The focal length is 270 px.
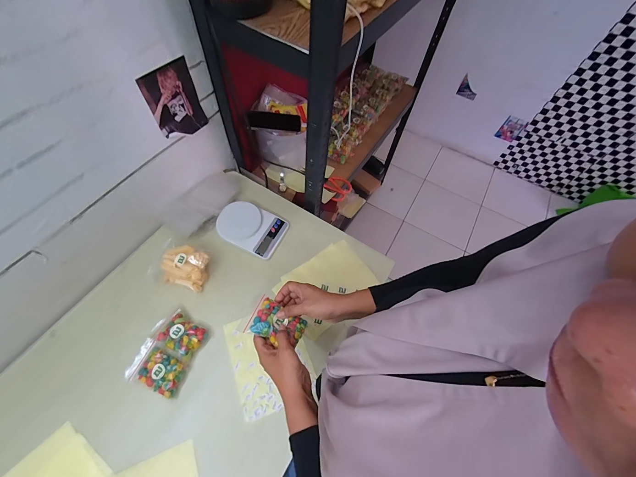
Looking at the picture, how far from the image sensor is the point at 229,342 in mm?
624

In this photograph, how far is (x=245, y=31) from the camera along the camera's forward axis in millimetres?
467

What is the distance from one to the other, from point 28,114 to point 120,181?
0.188 metres

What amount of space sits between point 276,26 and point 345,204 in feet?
3.657

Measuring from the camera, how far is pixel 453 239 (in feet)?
5.411

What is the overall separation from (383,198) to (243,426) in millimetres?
1451

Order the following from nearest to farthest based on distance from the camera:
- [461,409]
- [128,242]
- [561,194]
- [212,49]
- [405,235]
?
[461,409], [212,49], [128,242], [405,235], [561,194]

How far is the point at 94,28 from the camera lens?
1.345 feet

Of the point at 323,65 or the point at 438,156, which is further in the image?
the point at 438,156

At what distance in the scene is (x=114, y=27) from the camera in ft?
1.408

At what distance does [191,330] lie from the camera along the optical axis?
1.980 ft

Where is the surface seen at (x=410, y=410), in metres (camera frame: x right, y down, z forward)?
(0.078, 0.145, 0.228)

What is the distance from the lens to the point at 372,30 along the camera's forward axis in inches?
34.39

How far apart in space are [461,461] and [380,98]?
4.103 ft

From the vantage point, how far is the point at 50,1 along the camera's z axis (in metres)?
0.357

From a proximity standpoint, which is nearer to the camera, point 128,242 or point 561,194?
point 128,242

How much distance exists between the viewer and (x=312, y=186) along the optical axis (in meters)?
0.728

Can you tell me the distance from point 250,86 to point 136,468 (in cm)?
105.3

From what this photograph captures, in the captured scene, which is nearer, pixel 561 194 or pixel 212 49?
pixel 212 49

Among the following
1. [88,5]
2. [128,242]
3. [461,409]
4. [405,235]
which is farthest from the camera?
[405,235]

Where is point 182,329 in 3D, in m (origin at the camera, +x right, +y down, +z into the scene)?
(-0.303, 0.203, 0.604)

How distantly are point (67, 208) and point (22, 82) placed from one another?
0.230 metres

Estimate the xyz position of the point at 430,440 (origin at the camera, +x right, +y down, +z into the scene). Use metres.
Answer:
(0.084, 0.151, 0.202)
